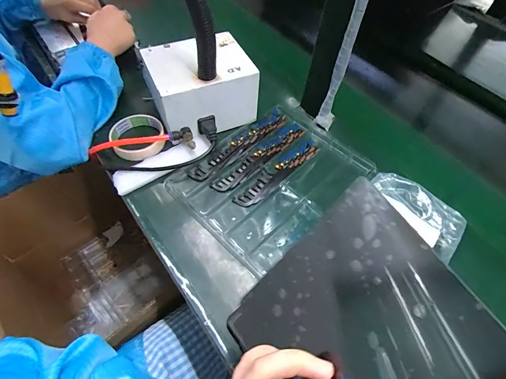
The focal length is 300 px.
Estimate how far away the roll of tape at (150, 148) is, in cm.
48.8
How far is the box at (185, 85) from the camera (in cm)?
49.8
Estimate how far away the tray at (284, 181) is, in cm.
46.6
